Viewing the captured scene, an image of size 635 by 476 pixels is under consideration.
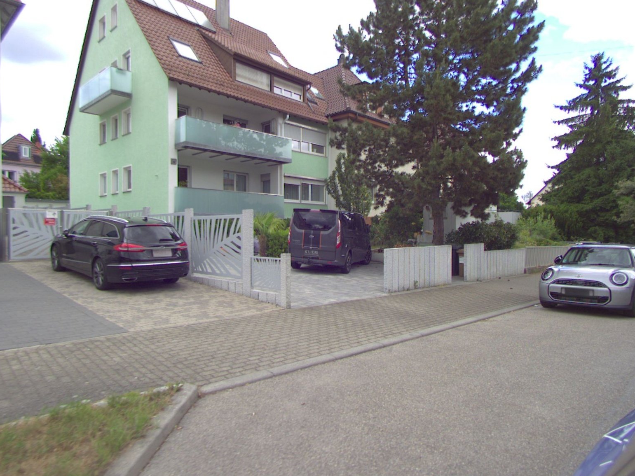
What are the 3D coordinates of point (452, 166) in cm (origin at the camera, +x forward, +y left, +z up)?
(1291, -413, 212)

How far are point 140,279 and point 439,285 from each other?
26.1ft

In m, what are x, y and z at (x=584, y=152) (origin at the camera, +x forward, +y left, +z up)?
(36.30, -22.52, 6.99)

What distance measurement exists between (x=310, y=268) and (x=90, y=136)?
53.7 ft

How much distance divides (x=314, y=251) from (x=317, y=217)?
9.06ft

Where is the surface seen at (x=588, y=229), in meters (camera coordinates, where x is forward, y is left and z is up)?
(35.15, -22.04, 0.70)

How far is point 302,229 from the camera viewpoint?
1285 cm

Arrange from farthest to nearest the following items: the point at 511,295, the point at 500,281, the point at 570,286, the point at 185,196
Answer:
the point at 185,196
the point at 500,281
the point at 511,295
the point at 570,286

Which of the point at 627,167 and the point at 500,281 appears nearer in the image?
the point at 500,281

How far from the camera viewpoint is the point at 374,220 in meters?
22.1

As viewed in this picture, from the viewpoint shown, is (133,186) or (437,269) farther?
(133,186)

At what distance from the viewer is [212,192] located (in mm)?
17628

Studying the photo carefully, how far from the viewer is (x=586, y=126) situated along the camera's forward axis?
118 feet

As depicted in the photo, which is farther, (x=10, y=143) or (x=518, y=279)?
(x=10, y=143)

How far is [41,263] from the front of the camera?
11000mm

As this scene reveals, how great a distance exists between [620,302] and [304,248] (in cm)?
776

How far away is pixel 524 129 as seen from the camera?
16.3m

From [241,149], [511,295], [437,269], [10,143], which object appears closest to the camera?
[511,295]

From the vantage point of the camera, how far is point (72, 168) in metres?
24.1

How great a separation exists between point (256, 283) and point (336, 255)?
10.7 ft

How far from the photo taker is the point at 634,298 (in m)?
8.62

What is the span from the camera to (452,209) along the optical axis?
1685 centimetres

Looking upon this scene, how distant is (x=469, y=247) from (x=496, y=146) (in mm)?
3056
